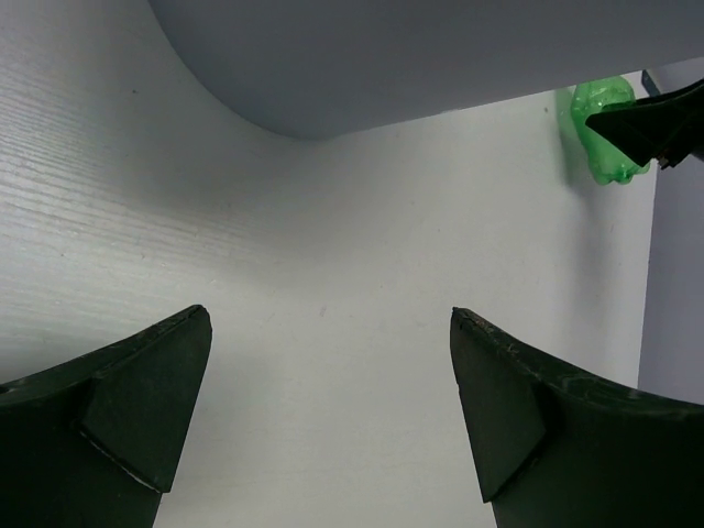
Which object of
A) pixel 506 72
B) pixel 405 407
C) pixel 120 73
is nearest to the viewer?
pixel 506 72

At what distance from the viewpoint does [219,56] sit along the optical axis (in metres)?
0.21

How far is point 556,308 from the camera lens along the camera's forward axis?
0.51m

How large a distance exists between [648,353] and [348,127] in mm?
743

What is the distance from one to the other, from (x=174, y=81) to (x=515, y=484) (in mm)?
242

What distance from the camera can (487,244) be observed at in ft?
1.39

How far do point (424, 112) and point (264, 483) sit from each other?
0.24 metres

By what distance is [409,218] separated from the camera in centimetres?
35.1

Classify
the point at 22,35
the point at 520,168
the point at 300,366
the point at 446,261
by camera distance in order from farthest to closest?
the point at 520,168 > the point at 446,261 > the point at 300,366 > the point at 22,35

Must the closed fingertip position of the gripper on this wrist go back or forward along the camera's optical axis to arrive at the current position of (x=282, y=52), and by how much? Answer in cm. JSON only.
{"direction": "forward", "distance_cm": 3.3}

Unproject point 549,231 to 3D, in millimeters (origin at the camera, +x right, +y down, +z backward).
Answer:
(240, -43, -500)

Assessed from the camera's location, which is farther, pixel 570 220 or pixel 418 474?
pixel 570 220

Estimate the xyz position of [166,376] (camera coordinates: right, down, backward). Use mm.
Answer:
(-47, 29, -114)

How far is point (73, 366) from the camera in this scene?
0.301ft

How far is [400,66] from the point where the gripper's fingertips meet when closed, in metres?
0.10

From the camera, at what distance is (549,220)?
1.639 feet

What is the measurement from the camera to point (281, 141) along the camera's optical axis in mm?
276

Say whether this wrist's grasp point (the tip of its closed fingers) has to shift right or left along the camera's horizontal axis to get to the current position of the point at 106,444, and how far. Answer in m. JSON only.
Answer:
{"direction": "left", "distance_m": 0.042}

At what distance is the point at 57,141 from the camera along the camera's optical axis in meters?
0.20

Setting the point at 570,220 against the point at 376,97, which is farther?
the point at 570,220

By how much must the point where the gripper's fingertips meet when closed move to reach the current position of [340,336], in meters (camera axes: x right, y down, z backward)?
(0.003, 0.032, -0.160)

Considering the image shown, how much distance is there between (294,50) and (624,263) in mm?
650

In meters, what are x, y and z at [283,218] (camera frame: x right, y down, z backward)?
(-0.039, -0.032, -0.278)

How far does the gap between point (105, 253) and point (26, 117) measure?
6.9cm

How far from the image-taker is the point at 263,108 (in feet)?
0.78

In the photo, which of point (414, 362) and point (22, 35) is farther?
point (414, 362)

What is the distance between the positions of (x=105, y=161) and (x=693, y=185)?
2.963ft
